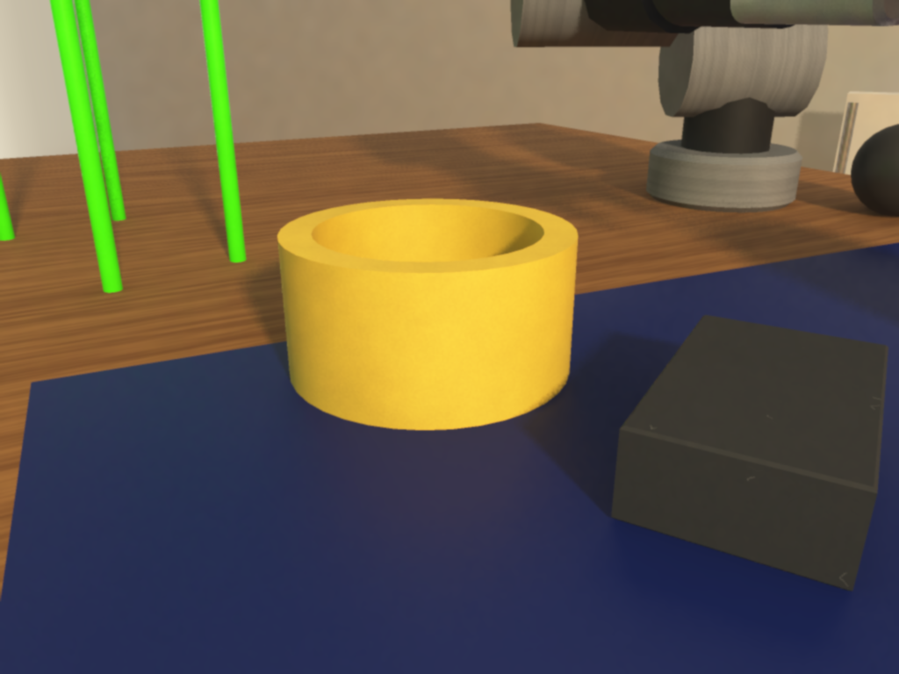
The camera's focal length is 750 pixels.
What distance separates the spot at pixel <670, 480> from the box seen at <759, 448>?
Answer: About 0.8 inches apart.
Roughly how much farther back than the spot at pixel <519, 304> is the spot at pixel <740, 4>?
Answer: The spot at pixel <740, 4> sits 2.4 inches further back.
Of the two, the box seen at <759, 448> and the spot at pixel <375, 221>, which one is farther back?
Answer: Probably the spot at pixel <375, 221>.
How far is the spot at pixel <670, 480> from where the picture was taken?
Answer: Close to 6.6 inches.
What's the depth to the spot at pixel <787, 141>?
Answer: Approximately 103.4 inches.
